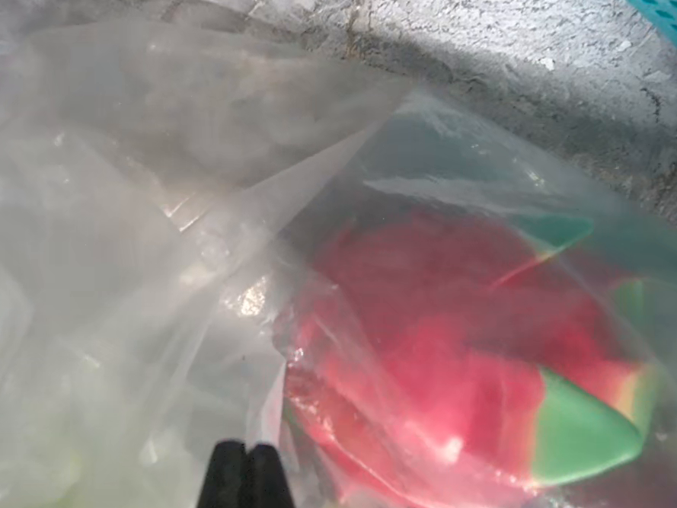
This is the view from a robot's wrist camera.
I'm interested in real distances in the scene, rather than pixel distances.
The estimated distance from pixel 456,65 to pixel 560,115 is 0.060 metres.
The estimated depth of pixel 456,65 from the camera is 0.216 metres.
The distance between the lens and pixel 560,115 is 0.245 metres.
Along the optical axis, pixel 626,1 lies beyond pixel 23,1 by 0.095 metres.
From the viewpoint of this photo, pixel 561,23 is 0.229 metres away.
